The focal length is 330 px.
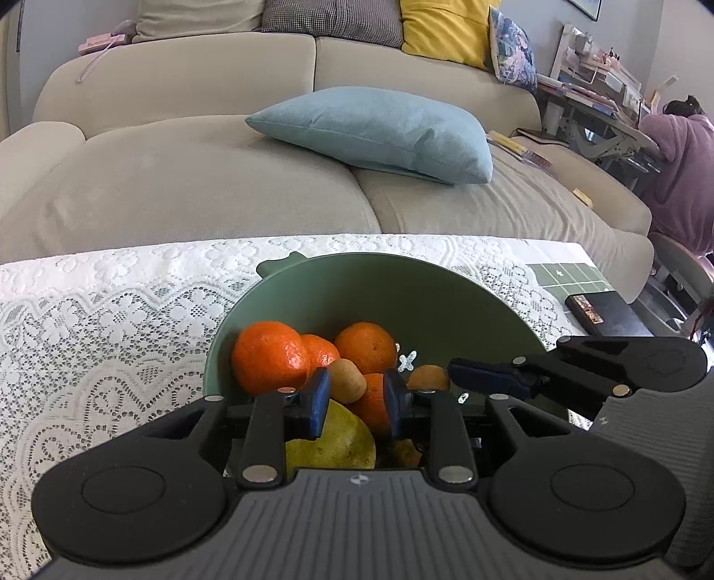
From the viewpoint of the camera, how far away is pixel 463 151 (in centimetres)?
50.6

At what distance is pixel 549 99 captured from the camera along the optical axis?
1158 mm

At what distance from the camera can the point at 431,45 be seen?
2.980 feet

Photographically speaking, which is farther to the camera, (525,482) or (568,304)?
(568,304)

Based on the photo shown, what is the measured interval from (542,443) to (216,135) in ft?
2.352

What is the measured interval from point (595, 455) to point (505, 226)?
21.83 inches

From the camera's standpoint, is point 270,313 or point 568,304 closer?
point 270,313

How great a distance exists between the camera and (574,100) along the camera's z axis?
3.278ft

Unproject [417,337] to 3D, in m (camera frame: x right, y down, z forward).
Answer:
(0.046, 0.031, 0.257)

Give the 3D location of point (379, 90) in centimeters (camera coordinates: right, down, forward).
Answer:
(4.2, -43.1, 59.7)

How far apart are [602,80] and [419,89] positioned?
1053 millimetres

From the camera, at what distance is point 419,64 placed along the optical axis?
93.8cm

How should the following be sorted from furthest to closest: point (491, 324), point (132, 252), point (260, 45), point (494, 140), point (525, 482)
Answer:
point (494, 140) → point (260, 45) → point (132, 252) → point (491, 324) → point (525, 482)

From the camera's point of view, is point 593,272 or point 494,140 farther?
point 494,140

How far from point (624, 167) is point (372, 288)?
1820 millimetres

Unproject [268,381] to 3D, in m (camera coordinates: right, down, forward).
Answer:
(-0.044, 0.041, 0.156)

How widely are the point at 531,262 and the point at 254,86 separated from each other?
0.895 m

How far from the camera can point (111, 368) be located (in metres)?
0.208

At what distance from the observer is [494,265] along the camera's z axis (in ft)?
1.352

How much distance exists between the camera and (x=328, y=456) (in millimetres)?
141

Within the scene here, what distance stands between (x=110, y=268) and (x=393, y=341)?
305 millimetres

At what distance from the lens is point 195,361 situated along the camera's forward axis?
0.234 meters

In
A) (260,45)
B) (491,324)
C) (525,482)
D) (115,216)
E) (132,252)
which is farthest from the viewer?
(260,45)
